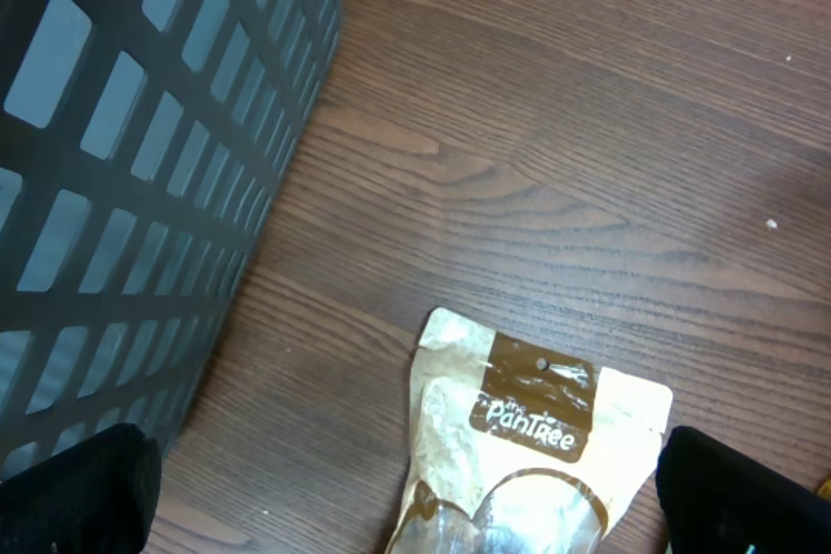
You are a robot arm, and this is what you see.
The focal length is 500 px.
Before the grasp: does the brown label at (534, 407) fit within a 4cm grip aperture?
No
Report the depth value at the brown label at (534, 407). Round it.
Roughly 30cm
